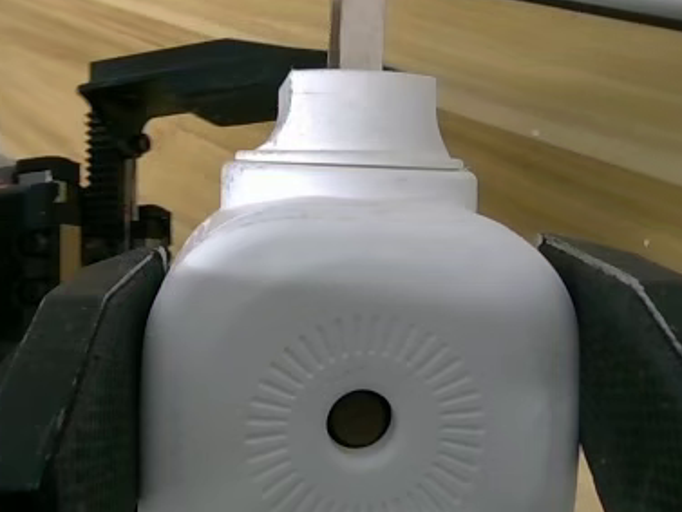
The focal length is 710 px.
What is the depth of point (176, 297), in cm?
8.6
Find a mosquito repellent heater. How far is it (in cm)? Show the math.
Pixel: (353, 427)
Opposite edges: (147, 339), (576, 339)
Apparent span = 576 − 147 = 429 px
Real span ≈ 5.3 cm
Depth = focal length × real span / apparent span = 710 × 5.3 / 429 = 8.8 cm
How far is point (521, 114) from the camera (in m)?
0.28
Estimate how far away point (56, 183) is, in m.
0.15
